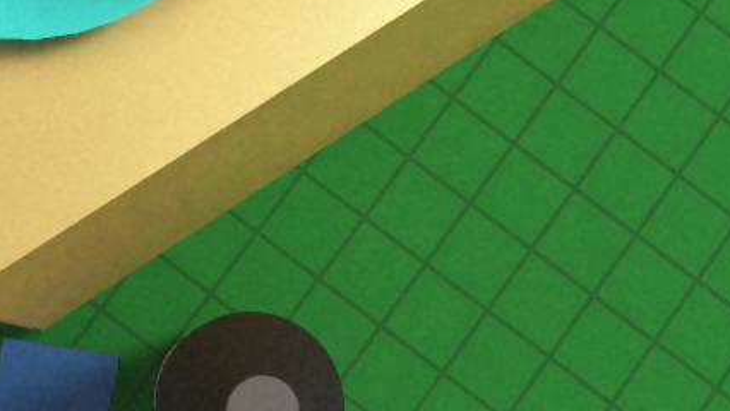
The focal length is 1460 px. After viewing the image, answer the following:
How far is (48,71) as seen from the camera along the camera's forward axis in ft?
1.599

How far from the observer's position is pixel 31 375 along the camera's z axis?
85.9 centimetres

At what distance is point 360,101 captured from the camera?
0.766 meters

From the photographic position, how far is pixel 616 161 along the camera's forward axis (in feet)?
3.149

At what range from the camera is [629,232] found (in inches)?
37.64

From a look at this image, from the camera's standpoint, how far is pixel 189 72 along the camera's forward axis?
494 millimetres
